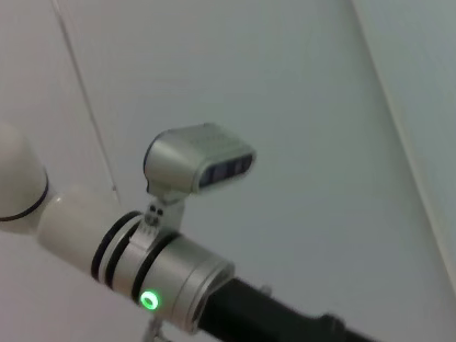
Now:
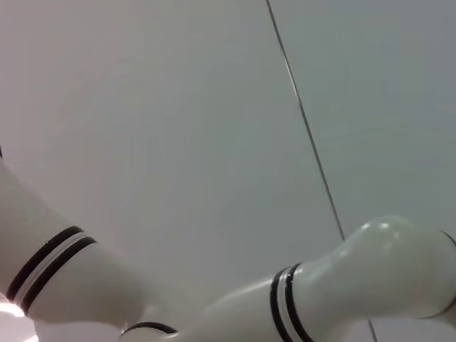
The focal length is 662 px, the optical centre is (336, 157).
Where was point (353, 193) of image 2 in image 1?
[124, 125]
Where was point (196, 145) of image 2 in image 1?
out of view
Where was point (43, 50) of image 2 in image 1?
out of view
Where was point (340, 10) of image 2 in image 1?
out of view
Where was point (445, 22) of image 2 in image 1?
out of view
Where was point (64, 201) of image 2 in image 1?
out of view
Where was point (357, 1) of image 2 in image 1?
out of view
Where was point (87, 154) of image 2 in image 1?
out of view
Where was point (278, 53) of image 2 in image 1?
out of view
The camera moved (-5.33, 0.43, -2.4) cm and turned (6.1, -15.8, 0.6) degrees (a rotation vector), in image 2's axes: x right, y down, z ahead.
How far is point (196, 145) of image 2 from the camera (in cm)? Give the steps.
Match in image 1: out of view, so can't triangulate
Estimated depth ~ 94.4 cm
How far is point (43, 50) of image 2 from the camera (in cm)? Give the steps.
Match in image 1: out of view, so can't triangulate
Estimated depth ~ 96.3 cm
